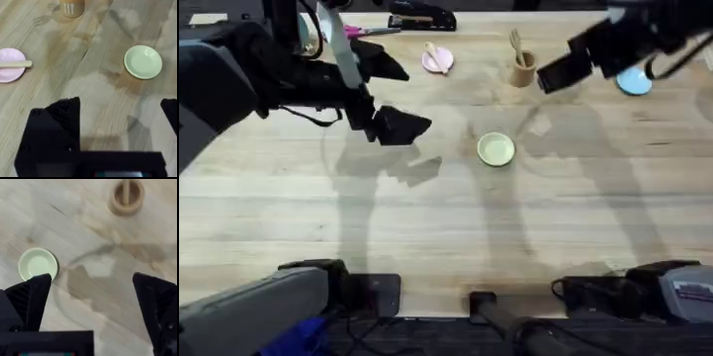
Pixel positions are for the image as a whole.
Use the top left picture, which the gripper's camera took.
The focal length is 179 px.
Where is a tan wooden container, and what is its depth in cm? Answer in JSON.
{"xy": [71, 7], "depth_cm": 39.7}
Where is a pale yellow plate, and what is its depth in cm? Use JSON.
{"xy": [143, 61], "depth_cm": 38.4}
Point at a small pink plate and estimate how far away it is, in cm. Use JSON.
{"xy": [9, 75], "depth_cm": 36.7}
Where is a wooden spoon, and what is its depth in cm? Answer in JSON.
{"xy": [3, 64], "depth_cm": 36.6}
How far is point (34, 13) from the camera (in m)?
0.43
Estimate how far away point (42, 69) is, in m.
0.38
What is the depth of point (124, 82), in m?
0.37
